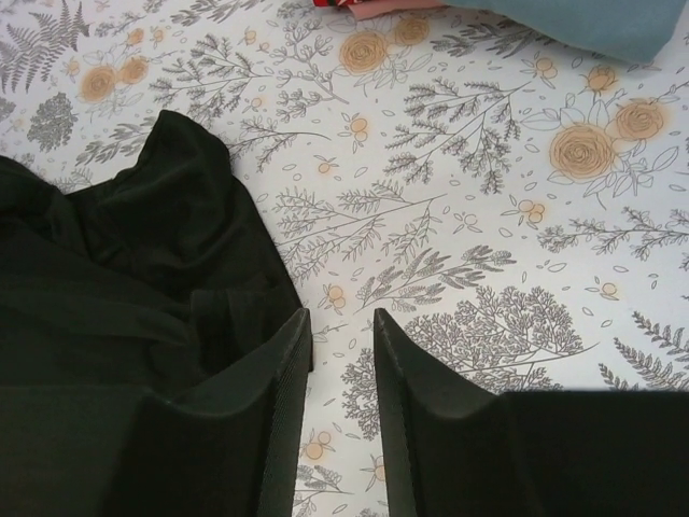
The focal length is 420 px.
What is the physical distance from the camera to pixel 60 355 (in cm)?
32.7

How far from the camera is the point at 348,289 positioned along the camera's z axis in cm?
29.9

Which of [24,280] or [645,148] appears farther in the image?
[24,280]

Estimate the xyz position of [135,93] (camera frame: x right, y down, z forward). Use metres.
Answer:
(-0.195, -0.158, 0.390)

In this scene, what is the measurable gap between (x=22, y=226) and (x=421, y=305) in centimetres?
34.3

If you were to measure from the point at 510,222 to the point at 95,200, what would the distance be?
1.099 feet

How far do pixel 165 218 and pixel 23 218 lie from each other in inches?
5.56

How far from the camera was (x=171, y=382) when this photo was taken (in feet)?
1.00

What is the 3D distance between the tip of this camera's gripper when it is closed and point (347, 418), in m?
0.15

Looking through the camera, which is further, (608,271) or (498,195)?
(498,195)

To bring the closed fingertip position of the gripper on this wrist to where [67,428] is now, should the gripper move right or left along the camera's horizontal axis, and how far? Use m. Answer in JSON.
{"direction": "left", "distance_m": 0.020}

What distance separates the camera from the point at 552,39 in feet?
0.99

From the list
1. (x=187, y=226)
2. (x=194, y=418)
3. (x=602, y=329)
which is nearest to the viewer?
(x=194, y=418)

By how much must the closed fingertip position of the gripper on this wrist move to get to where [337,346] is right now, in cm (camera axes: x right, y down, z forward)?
(-0.4, 3.8, 14.2)

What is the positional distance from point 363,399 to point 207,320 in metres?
0.11

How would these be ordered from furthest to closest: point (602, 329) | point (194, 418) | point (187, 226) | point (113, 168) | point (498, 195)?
1. point (113, 168)
2. point (187, 226)
3. point (498, 195)
4. point (602, 329)
5. point (194, 418)

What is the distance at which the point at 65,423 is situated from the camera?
3.3cm

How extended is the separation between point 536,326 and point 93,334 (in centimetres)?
31.4

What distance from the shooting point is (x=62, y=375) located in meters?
0.32

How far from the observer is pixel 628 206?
0.27 meters

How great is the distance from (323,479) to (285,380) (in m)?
0.22

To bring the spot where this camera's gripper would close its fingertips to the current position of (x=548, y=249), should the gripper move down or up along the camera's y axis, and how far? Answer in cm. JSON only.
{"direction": "up", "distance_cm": 2.8}

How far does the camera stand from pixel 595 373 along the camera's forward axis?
250 mm

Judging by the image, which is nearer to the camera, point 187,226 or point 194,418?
point 194,418

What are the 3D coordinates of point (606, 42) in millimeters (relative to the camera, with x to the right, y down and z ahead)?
(164, -138, 262)

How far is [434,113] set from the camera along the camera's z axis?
311 mm

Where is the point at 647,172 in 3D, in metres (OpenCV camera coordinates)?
(0.193, -0.057, 0.266)
